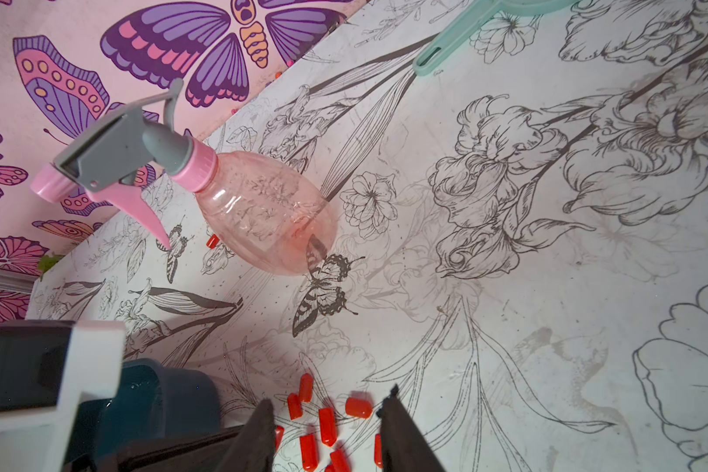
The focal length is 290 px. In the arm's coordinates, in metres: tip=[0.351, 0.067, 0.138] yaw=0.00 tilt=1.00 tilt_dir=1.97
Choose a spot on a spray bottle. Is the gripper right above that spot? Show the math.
Spray bottle: at (264, 218)
Where the gripper would land: (429, 403)
Gap right in the image: about -0.082 m
Gap up in the image: about 0.113 m
Image right, in the arm's axes = (cos(yaw), sin(yaw)) = (cos(0.00), sin(0.00)) = (1.000, 0.000)
Image up, in the arm's axes = (-sin(yaw), cos(yaw)) = (0.000, 1.000)
Move = gap right * image right + gap up * image up = -0.082 * (1.000, 0.000) + 0.113 * (0.000, 1.000) = (-0.082, 0.113) m
Target = tip + move = (0.351, 0.067) + (-0.082, 0.113) = (0.269, 0.180) m
Distance to move = sqrt((-0.082)^2 + 0.113^2) = 0.140 m
Lined up (within 0.02 m)? 0.140 >= 0.02, so no
